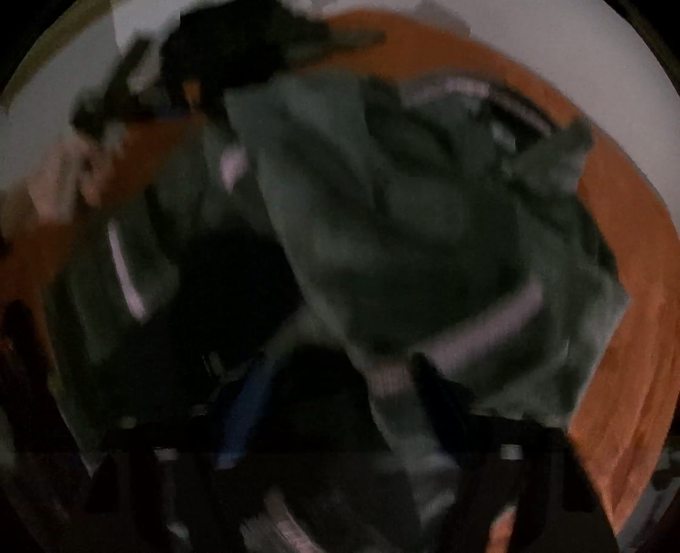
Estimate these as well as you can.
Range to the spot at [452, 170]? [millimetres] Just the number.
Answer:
219
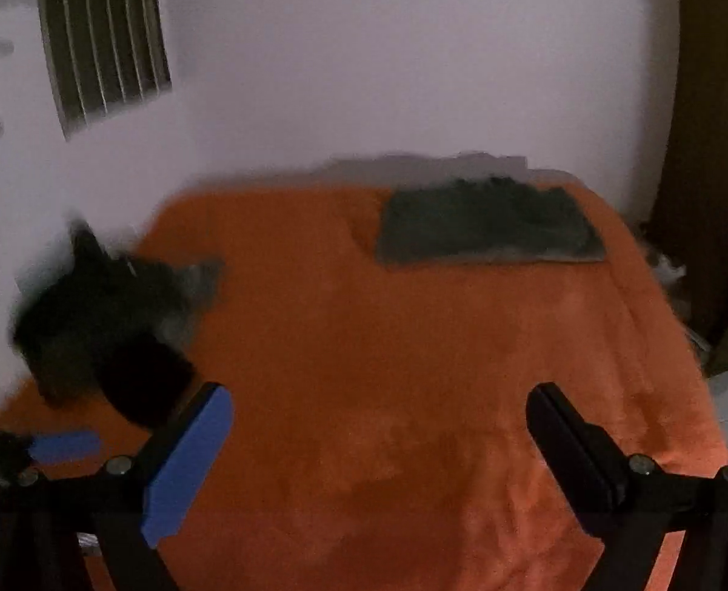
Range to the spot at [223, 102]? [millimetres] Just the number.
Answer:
1244
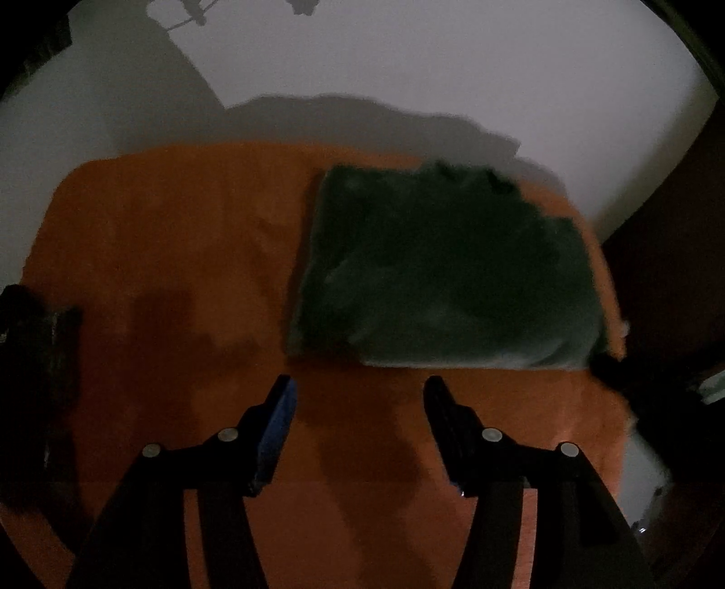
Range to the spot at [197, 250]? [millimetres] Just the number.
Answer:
335
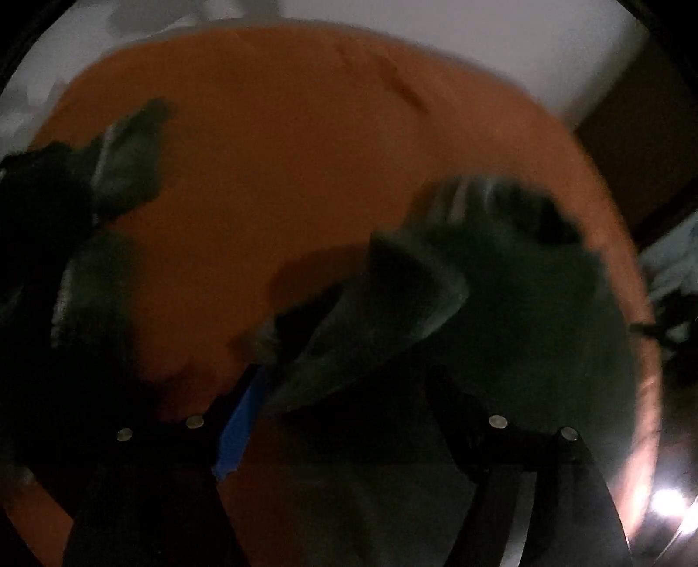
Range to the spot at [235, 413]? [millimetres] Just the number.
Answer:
83
